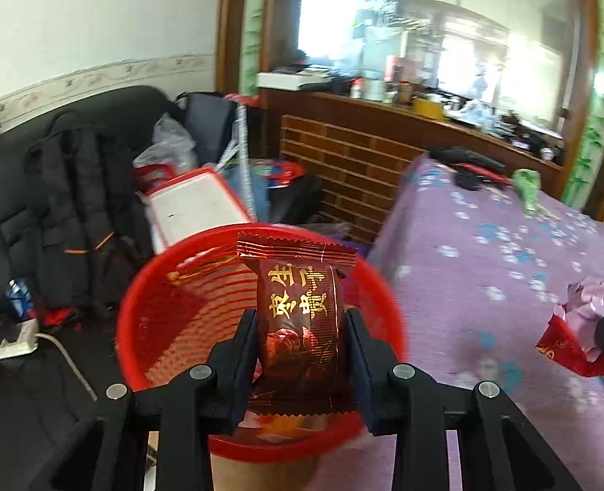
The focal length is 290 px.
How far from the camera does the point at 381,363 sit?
83 mm

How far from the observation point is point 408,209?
1.487 ft

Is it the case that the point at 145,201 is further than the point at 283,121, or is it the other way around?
the point at 283,121

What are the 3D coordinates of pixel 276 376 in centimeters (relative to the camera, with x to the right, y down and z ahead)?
(-0.9, 4.6, 9.4)

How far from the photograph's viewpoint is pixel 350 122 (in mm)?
939

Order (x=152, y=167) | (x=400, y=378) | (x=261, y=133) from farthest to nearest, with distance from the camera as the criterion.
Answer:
(x=261, y=133)
(x=152, y=167)
(x=400, y=378)

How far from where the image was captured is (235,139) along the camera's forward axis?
0.933m

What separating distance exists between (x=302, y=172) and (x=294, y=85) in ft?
1.069

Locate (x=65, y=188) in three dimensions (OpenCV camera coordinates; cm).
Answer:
(-54.3, -12.9, 48.5)

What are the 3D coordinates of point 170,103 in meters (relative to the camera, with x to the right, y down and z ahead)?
(-0.513, -0.551, 0.941)

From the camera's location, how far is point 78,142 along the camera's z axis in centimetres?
47.8

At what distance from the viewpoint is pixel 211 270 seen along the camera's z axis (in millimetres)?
260

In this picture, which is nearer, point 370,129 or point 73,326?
point 73,326

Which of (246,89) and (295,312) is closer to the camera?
(295,312)

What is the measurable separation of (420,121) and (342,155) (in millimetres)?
318

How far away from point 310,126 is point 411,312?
0.942 metres

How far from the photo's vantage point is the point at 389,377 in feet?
0.248

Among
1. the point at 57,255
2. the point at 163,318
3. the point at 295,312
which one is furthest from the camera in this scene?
the point at 57,255

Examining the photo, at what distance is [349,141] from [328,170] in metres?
0.151

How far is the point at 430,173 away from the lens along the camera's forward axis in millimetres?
556

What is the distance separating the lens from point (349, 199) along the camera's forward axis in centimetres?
109.0

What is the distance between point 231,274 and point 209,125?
0.849m

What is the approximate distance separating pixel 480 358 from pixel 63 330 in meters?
0.813
